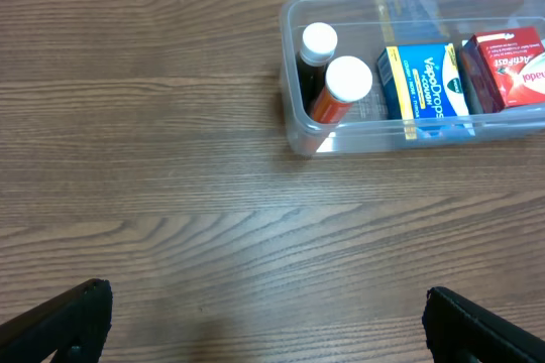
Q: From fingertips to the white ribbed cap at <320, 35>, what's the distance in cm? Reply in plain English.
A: It measures 23.7 centimeters.
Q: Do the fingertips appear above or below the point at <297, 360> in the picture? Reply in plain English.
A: In the picture, the fingertips are above the point at <297, 360>.
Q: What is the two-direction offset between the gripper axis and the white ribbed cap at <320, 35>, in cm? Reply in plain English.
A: It's 4.4 centimeters right and 6.2 centimeters up in the gripper's frame.
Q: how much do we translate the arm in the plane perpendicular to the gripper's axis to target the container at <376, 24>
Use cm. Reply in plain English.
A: Roughly 11.3 centimeters right and 7.0 centimeters up.
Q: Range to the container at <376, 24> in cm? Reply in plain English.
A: 33.3 centimeters, roughly.
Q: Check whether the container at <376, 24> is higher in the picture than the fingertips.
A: Yes.
